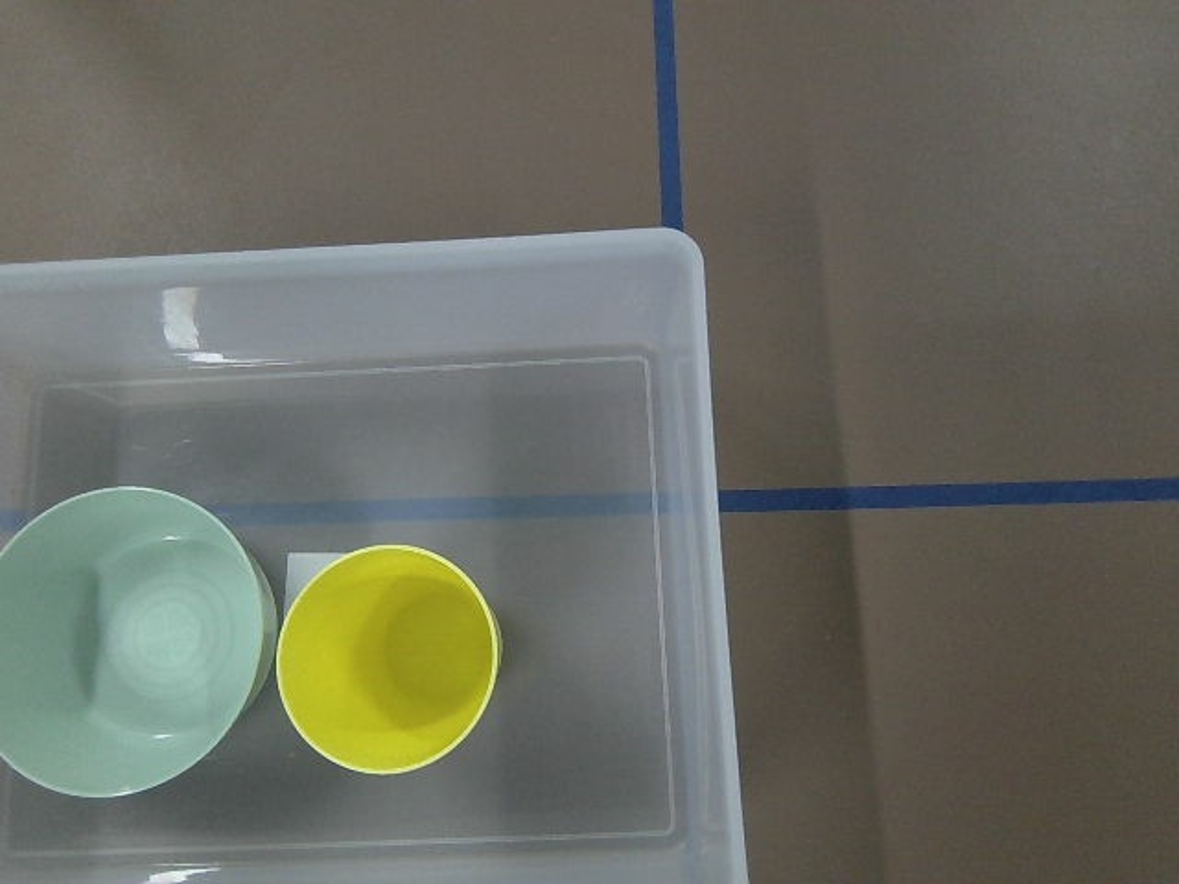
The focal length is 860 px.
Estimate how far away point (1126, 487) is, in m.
0.38
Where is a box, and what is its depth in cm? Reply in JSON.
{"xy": [489, 404], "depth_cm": 39.8}
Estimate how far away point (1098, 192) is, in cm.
40.8
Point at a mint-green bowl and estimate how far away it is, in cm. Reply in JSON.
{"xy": [137, 608], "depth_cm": 38.4}
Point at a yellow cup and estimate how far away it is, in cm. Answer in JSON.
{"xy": [391, 636], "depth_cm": 37.5}
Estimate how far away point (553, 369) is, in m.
0.40
